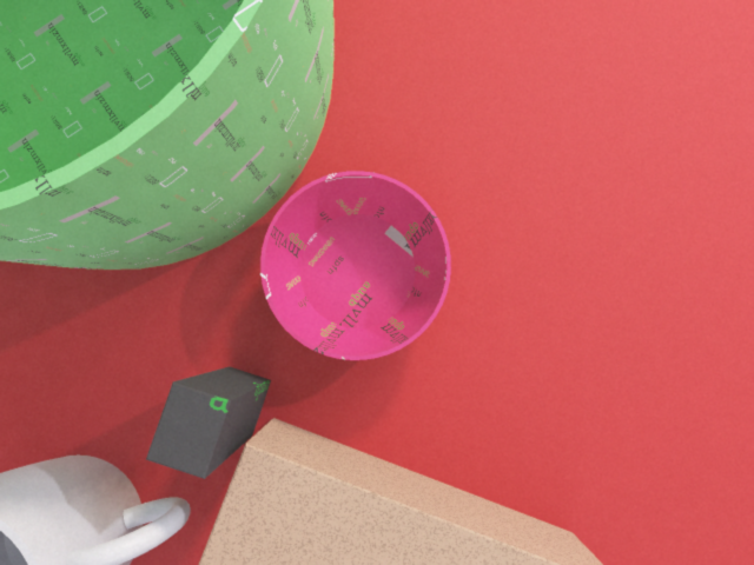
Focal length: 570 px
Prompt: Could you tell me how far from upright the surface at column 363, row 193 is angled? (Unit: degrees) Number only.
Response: 25

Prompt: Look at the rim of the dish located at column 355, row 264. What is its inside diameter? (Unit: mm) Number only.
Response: 94

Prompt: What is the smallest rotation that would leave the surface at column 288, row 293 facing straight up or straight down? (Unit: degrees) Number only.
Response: 63

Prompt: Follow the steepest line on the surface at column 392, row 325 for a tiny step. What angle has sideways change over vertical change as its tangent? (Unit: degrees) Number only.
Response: 32

